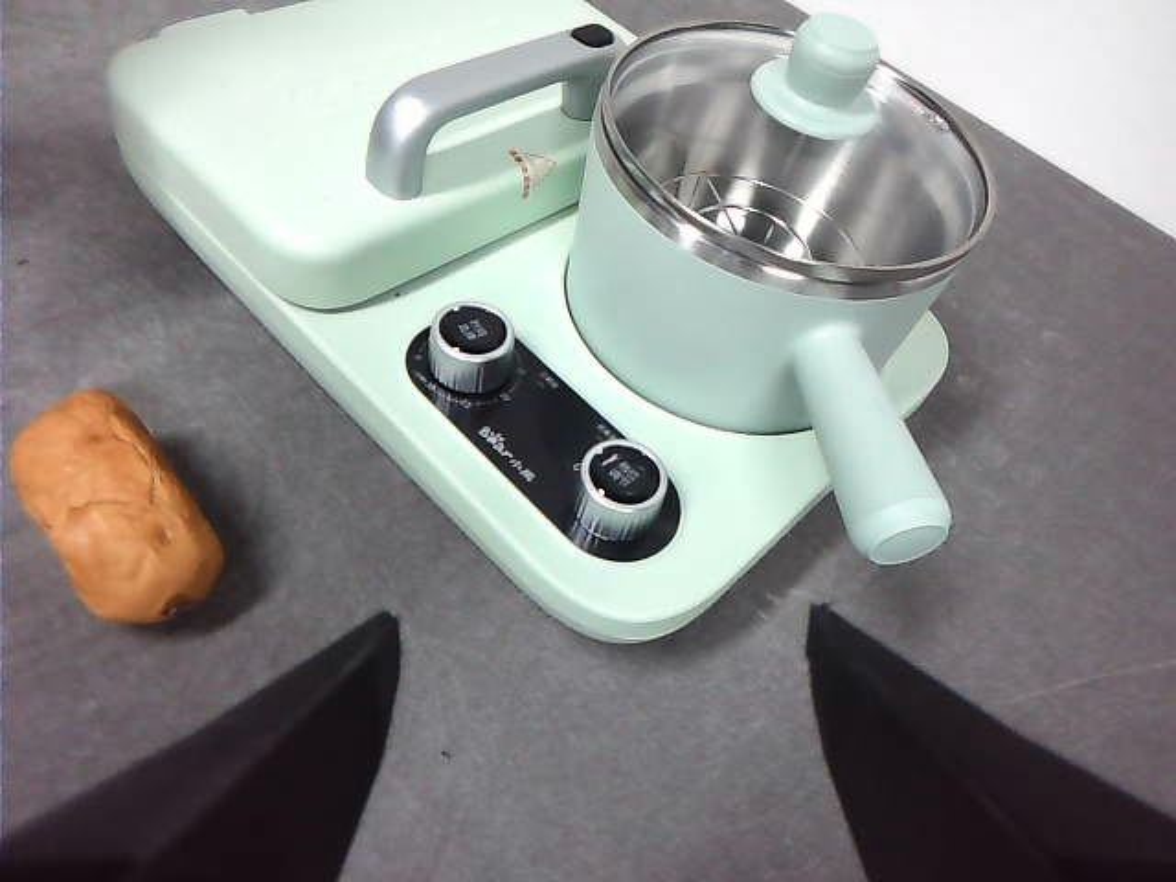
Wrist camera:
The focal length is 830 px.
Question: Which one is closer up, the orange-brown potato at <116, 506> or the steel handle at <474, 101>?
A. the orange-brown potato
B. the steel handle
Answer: A

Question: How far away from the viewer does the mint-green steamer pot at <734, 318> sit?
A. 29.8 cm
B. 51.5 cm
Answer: A

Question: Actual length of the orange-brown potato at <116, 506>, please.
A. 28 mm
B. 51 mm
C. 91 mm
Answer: C

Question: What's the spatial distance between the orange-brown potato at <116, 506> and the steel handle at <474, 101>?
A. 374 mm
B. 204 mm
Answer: B

